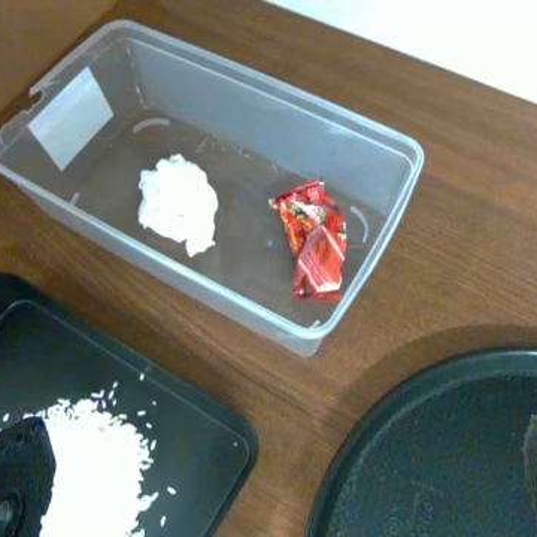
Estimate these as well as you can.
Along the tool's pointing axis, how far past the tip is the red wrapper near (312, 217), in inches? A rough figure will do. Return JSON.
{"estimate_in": 13}
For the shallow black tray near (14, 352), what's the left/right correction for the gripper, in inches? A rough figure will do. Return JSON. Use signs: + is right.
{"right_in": -9}
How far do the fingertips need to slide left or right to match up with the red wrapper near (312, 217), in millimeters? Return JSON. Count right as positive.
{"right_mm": 17}
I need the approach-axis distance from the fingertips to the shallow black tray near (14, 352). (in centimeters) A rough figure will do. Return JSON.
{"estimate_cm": 26}
